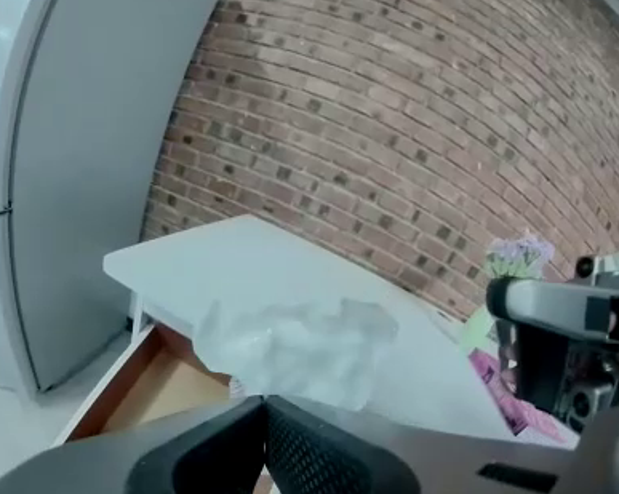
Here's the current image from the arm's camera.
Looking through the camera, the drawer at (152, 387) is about 14 inches away.
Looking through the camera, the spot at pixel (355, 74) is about 29 inches away.
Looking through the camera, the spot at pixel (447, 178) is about 31 inches away.
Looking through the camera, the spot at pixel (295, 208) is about 33 inches away.
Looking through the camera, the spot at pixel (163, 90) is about 25 inches away.
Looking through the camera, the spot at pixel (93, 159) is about 19 inches away.
